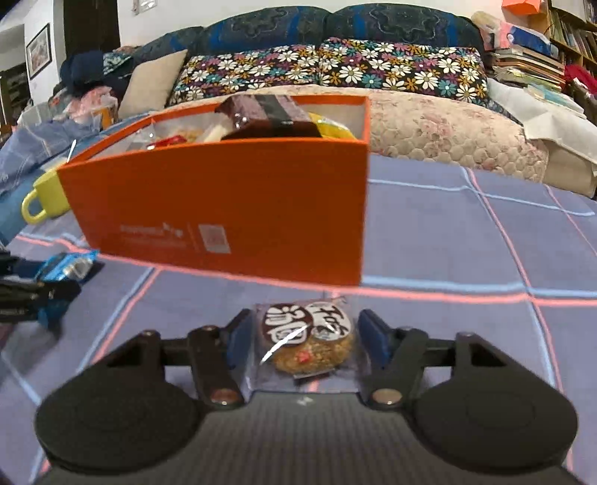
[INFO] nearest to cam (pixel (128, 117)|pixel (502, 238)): Pixel (502, 238).
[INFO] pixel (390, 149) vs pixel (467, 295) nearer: Pixel (467, 295).
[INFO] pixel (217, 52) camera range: 114.1 cm.
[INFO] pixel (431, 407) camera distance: 4.8 cm.
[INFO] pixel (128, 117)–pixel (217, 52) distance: 58.3 cm.
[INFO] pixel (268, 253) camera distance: 18.2 cm.
